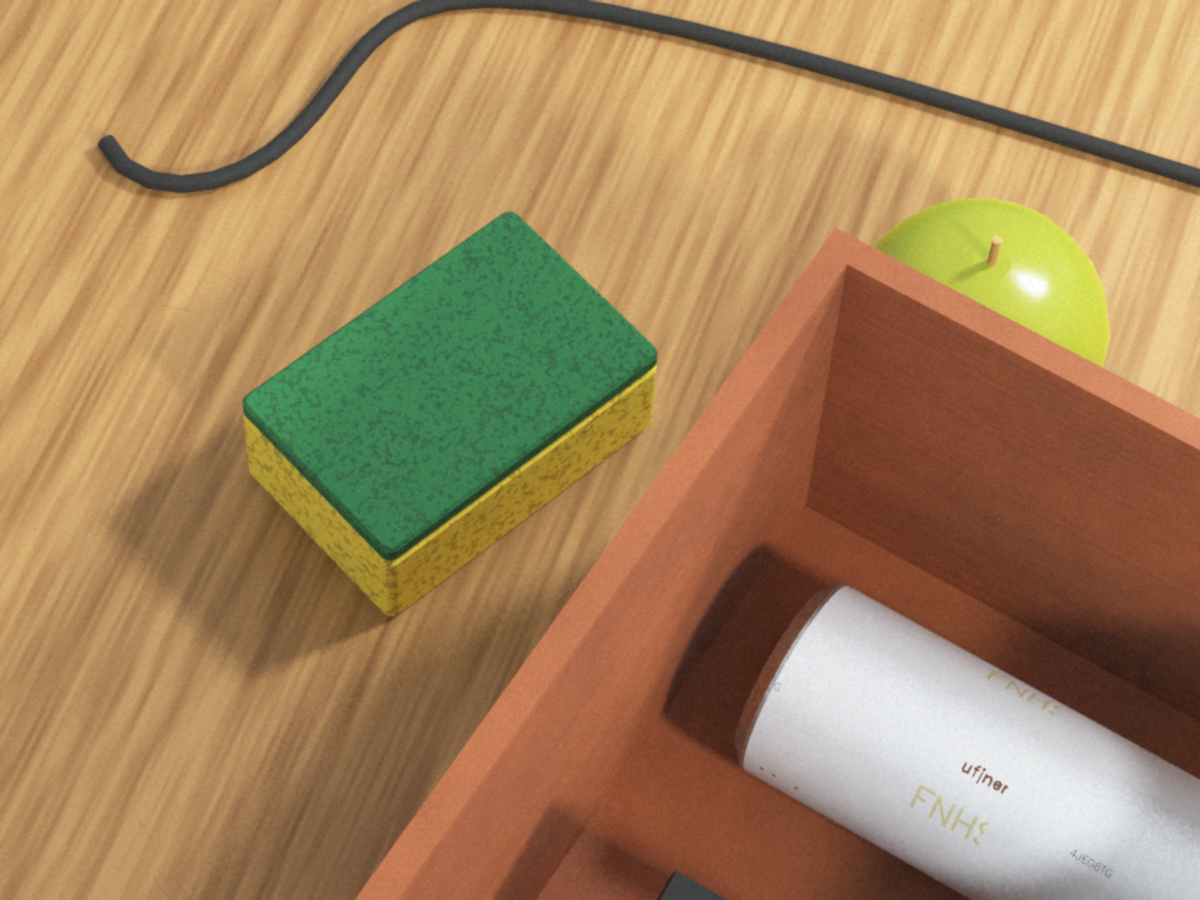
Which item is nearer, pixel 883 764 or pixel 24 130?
pixel 883 764

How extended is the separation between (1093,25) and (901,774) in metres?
0.279

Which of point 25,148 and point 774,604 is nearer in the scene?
point 774,604

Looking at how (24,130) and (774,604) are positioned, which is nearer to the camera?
(774,604)

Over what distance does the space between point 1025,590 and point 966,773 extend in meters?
0.079

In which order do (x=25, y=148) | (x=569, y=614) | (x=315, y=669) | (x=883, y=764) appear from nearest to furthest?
(x=569, y=614)
(x=883, y=764)
(x=315, y=669)
(x=25, y=148)

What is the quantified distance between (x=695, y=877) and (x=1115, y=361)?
19.6 centimetres

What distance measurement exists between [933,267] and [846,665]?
11.5 centimetres

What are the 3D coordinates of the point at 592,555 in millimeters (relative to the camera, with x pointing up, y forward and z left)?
(-28, 936, 2)

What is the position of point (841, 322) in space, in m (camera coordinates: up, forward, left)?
(0.031, 0.863, -0.059)

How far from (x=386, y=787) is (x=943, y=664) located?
0.147m

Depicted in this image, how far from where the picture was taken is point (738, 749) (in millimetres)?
876

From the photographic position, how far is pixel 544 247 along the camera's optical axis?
3.087ft

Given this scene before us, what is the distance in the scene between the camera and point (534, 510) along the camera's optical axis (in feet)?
3.082

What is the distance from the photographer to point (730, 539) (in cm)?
87.8

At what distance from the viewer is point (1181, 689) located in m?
0.907

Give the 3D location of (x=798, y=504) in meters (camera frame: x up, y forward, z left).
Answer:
(-0.014, 0.933, -0.052)

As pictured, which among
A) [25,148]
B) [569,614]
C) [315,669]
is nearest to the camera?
[569,614]

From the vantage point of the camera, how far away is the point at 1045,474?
0.864 metres

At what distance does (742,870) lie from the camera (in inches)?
34.98

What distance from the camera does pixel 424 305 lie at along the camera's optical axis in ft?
3.052

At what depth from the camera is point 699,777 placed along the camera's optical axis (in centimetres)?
90.1

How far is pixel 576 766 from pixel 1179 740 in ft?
0.549
